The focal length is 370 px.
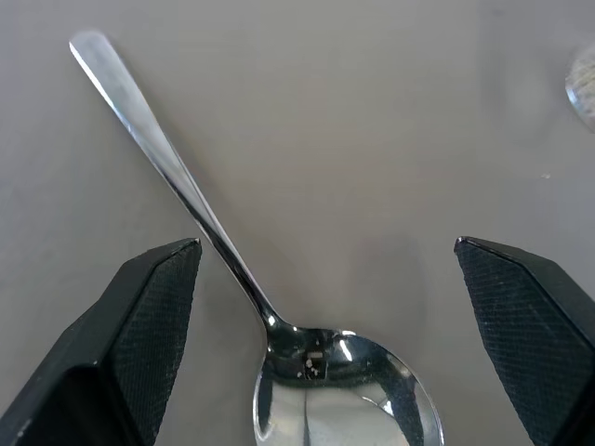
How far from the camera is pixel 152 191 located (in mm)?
111

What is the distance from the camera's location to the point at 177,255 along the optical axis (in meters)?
0.085

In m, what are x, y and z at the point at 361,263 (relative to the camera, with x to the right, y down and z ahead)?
(0.020, 0.012, 0.114)

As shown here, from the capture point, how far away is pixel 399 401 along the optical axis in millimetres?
101

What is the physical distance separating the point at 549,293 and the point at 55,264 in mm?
117

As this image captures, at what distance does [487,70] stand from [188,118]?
0.124 meters

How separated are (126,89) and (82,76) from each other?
16 mm

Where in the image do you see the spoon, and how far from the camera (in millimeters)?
(280, 325), 105 millimeters

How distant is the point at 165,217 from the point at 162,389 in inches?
2.03

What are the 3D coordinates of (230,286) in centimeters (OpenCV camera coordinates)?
(-1.9, 1.8, 10.6)

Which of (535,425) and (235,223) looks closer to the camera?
(535,425)

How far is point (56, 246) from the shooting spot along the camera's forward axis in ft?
0.336

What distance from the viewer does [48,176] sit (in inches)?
4.30

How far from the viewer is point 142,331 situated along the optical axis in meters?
0.066

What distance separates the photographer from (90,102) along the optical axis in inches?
4.72

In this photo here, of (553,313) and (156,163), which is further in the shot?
(156,163)

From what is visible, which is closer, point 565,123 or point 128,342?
point 128,342

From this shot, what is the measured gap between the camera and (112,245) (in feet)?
0.340
